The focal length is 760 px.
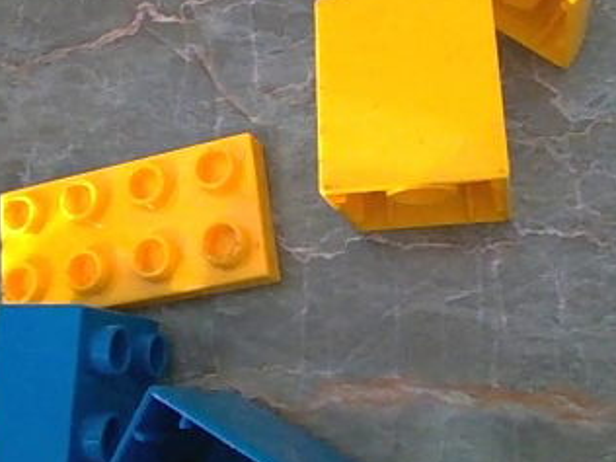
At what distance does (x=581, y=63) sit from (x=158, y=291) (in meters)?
0.099

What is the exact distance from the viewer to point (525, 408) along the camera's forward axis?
5.74 inches

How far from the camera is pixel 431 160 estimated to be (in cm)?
12.8

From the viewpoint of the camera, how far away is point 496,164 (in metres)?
0.125

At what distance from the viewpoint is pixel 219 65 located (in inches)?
7.04

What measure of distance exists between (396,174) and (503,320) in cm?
4.1

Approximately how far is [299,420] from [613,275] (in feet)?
0.219

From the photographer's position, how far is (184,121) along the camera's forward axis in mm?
178

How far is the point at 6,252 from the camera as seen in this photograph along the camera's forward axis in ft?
0.564

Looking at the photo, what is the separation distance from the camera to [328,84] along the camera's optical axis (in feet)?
0.445

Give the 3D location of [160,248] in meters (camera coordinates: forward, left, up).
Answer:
(0.161, 0.031, -0.004)

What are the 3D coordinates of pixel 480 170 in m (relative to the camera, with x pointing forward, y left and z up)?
(0.126, -0.028, 0.010)

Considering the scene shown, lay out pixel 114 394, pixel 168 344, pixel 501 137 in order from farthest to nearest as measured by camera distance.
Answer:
1. pixel 168 344
2. pixel 114 394
3. pixel 501 137

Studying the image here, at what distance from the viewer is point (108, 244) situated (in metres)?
0.165

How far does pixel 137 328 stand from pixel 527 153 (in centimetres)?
8.7

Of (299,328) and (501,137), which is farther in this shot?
(299,328)

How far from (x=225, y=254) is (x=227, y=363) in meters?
0.024

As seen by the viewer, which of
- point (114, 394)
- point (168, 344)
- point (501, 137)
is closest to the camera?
point (501, 137)

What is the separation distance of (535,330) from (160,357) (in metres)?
0.076

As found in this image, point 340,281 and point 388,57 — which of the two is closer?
point 388,57

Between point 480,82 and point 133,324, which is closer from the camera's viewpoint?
point 480,82

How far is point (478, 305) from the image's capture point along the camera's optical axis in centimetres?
15.2

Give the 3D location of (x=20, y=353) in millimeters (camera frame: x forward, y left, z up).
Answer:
(140, 54, -23)
